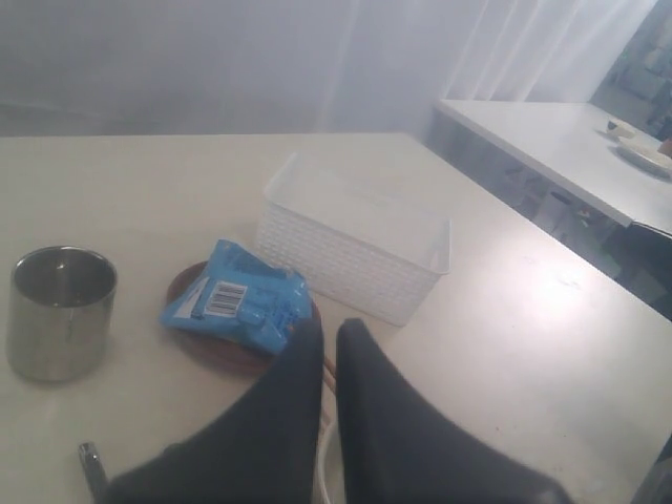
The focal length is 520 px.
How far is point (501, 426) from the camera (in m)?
0.50
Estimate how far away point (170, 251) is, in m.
0.57
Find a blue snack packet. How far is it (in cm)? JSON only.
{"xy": [238, 307], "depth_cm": 44.5}
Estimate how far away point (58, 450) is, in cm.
35.3
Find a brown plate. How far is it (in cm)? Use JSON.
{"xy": [226, 358], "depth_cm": 44.5}
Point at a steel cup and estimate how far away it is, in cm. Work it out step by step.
Pixel: (62, 316)
Edge pixels: (52, 382), (67, 247)
Apparent span = √((67 - 52)² + (382 - 247)²) = 136 px
Physical span ≈ 10.0 cm
Distance = focal length · physical span / apparent span = 520 · 10.0 / 136 = 38.2 cm
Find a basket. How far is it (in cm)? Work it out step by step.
Pixel: (347, 268)
Edge pixels: (266, 202), (439, 276)
Apparent span = √((439 - 266)² + (276 - 202)²) = 188 px
Physical span ≈ 19.5 cm
Distance = focal length · physical span / apparent span = 520 · 19.5 / 188 = 53.9 cm
